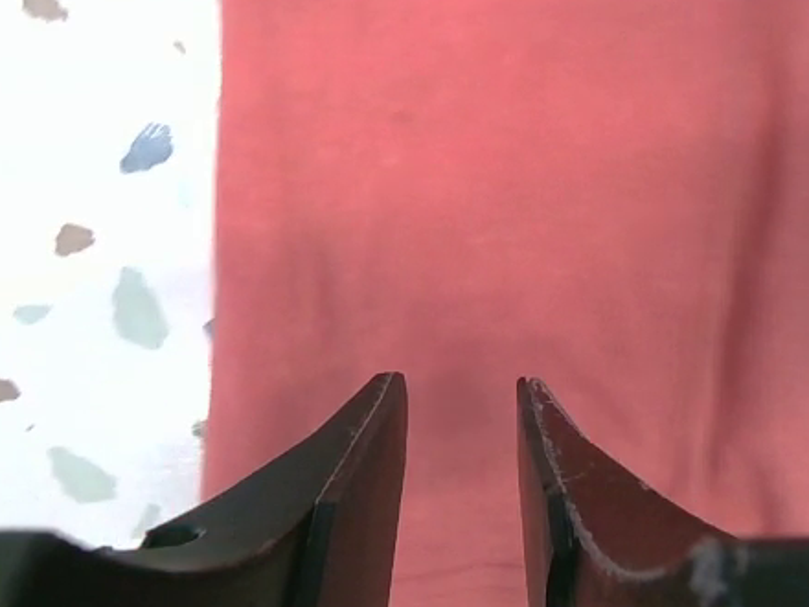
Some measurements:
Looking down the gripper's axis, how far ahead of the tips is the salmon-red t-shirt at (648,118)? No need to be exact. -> The salmon-red t-shirt at (648,118): 7 cm.
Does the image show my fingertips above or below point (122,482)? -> In the image, the fingertips are above point (122,482).
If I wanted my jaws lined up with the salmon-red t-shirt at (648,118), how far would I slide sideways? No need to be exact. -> Should be 5 cm to the right.
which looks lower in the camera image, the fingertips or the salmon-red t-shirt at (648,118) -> In the camera image, the fingertips appear lower than the salmon-red t-shirt at (648,118).
